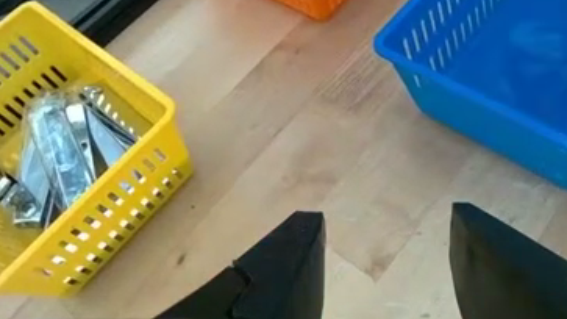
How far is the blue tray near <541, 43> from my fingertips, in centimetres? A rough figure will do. It's 20cm.
